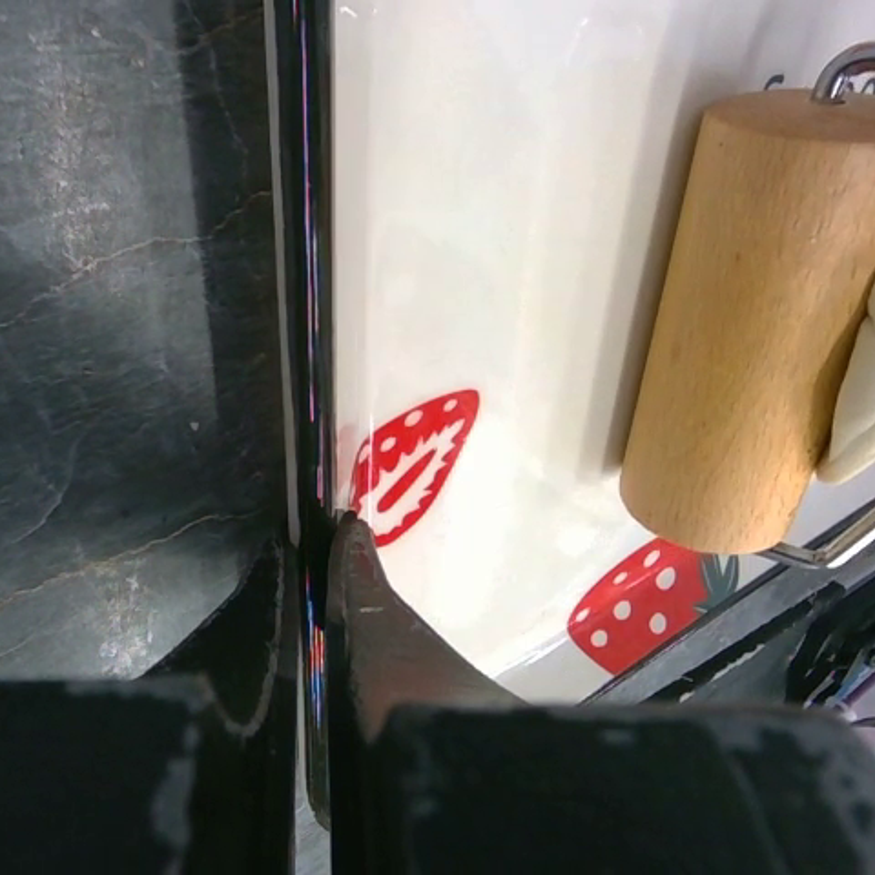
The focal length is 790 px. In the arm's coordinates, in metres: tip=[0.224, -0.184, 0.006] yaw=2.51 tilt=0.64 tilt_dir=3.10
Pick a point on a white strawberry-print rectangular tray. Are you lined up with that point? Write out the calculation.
White strawberry-print rectangular tray: pixel (520, 104)
Going straight down, the gripper lands at: (305, 528)
Offset right in the picture ≈ 0.040 m
Offset up in the picture ≈ 0.074 m
Picture right, in the arm's axes = (cos(yaw), sin(yaw)) = (cos(2.51), sin(2.51)) = (-0.807, 0.590)
Picture up, in the arm's axes = (-sin(yaw), cos(yaw)) = (-0.590, -0.807)
Move = offset right × picture right + offset up × picture up = 0.040 × (-0.807, 0.590) + 0.074 × (-0.590, -0.807) = (-0.076, -0.036) m
Goal = tip + move = (0.224, -0.184) + (-0.076, -0.036) = (0.148, -0.220) m
Distance to move = √((-0.076)² + (-0.036)²) = 0.084 m
Lined up (within 0.02 m)? 0.084 ≥ 0.02, so no
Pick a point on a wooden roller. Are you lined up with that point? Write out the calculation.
Wooden roller: pixel (810, 172)
Going straight down, the gripper lands at: (305, 528)
Offset right in the picture ≈ 0.086 m
Offset up in the picture ≈ 0.063 m
Picture right, in the arm's axes = (cos(yaw), sin(yaw)) = (cos(2.51), sin(2.51)) = (-0.807, 0.590)
Picture up, in the arm's axes = (-sin(yaw), cos(yaw)) = (-0.590, -0.807)
Move = offset right × picture right + offset up × picture up = 0.086 × (-0.807, 0.590) + 0.063 × (-0.590, -0.807) = (-0.107, 0.000) m
Goal = tip + move = (0.224, -0.184) + (-0.107, 0.000) = (0.117, -0.184) m
Distance to move = √((-0.107)² + 0.000²) = 0.107 m
Lined up (within 0.02 m)? 0.107 ≥ 0.02, so no
